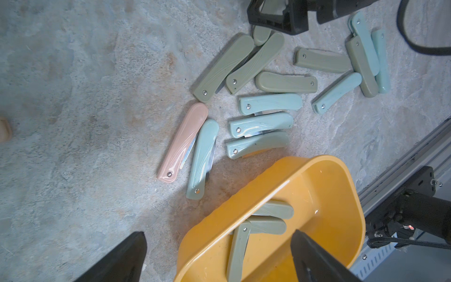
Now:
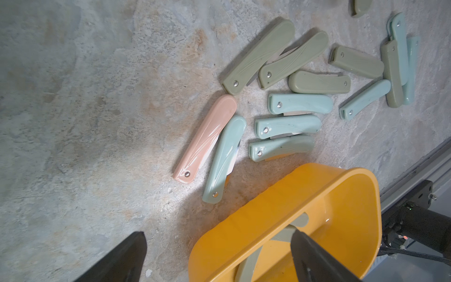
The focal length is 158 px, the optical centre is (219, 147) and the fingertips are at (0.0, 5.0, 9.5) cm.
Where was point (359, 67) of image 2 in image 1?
[324, 65]
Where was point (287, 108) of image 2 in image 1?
[256, 108]
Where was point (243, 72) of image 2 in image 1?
[211, 82]
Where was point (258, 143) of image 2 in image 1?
[233, 142]
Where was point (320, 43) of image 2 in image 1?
[276, 44]
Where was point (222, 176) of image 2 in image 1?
[202, 174]
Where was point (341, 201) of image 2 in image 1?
[323, 191]
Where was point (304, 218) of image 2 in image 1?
[288, 210]
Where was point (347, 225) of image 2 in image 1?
[333, 215]
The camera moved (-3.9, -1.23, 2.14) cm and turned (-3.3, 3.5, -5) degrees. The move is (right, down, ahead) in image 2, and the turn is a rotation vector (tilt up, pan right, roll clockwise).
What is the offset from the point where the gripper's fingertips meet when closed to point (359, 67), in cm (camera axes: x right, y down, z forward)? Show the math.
Match in image 1: (324, 65)
Lens distortion: small
Without the rotation = (324, 65) rotated by (3.3, -3.5, 5) degrees = (320, 66)
Disparity in x = 320 − 359 = -39 px
Pixels from centre = 320 − 219 = 101 px
Depth = (focal length × move right − pixels from centre × move ahead) / disparity = (158 × (-3.9) − 101 × 2.14) / (-39) = (-616.2 − 216.14) / (-39) = -832.34 / (-39) = 21.3 cm
Right of the camera ≈ 18.9 cm
Down from the camera ≈ -10.1 cm
Offset = (right, down, depth) − fingertips = (18.9, -10.1, 21.3) − (0.0, 5.0, 9.5) = (18.9, -15.1, 11.8) cm
Would the fingertips close on that exact spot? no
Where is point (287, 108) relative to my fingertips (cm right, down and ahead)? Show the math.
Match in image 1: (256, 108)
Lens distortion: small
Without the rotation = (256, 108) rotated by (3.3, -3.5, 5) degrees = (250, 102)
Disparity in x = 250 − 287 = -37 px
Pixels from centre = 250 − 219 = 31 px
Depth = (focal length × move right − pixels from centre × move ahead) / disparity = (158 × (-3.9) − 31 × 2.14) / (-37) = (-616.2 − 66.34) / (-37) = -682.54 / (-37) = 18.4 cm
Right of the camera ≈ 7.9 cm
Down from the camera ≈ -4.2 cm
Offset = (right, down, depth) − fingertips = (7.9, -4.2, 18.4) − (0.0, 5.0, 9.5) = (7.9, -9.2, 8.9) cm
Would the fingertips close on that exact spot? no
